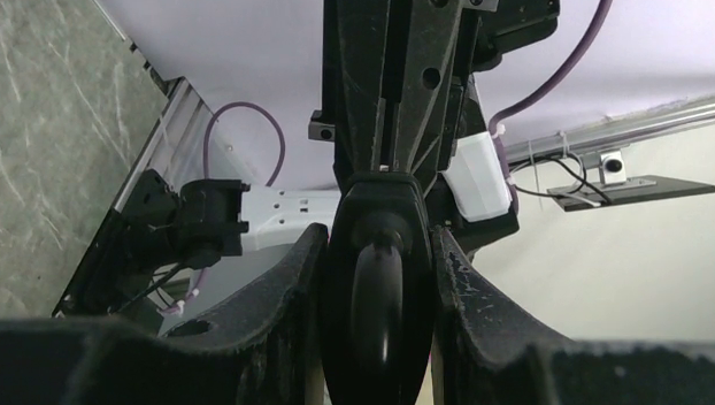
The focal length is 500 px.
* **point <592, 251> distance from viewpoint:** 141 centimeters
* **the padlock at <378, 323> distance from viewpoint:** 9 centimeters
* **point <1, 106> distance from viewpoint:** 49 centimeters
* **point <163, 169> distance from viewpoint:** 69 centimeters
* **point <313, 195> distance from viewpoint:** 57 centimeters
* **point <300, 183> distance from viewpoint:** 94 centimeters
